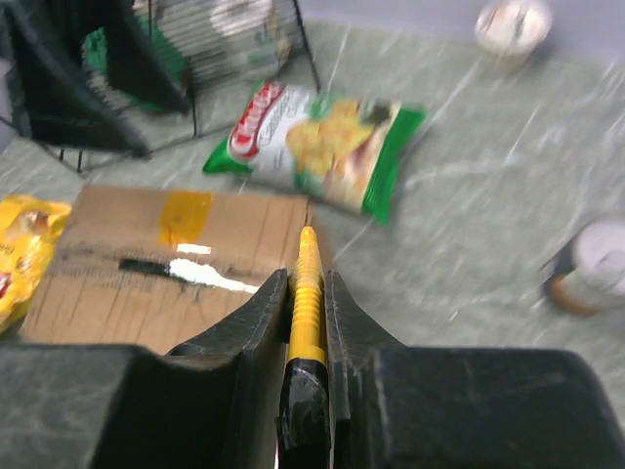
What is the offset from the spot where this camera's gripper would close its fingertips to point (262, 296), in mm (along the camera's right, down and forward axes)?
(-12, 0, -36)

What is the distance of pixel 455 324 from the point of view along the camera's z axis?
1.450 feet

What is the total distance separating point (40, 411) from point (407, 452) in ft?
0.097

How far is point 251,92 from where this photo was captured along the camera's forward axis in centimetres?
64.5

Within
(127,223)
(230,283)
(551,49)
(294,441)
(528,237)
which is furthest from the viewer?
(551,49)

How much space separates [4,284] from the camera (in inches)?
22.18

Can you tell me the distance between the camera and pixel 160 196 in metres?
0.370

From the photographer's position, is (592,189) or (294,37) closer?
(592,189)

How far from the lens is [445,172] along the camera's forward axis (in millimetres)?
519

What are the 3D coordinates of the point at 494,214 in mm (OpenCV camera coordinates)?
(221, -23, 484)

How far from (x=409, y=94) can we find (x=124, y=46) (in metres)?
0.402

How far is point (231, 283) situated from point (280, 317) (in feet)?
0.717

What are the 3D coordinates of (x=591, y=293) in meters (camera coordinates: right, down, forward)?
(0.247, 0.056, 0.346)

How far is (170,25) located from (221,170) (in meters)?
0.333

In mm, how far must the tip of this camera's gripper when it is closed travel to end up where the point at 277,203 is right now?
201

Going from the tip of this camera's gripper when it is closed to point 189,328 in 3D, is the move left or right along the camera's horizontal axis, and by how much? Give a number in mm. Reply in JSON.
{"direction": "left", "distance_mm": 101}

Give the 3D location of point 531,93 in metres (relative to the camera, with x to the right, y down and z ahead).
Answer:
(0.301, -0.198, 0.541)

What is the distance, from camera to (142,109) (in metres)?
0.682

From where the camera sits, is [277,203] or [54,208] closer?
[277,203]

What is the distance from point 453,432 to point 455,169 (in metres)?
0.528

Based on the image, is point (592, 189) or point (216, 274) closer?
point (216, 274)

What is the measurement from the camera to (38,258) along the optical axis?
57.0 centimetres

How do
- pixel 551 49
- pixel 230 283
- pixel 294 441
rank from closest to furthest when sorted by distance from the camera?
pixel 294 441
pixel 230 283
pixel 551 49

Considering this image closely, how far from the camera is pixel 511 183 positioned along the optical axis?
19.50 inches

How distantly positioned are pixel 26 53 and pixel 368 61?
49.7 cm

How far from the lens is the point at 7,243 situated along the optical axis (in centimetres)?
58.3

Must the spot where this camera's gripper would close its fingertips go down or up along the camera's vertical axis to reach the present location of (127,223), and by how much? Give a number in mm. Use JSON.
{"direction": "up", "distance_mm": 27}
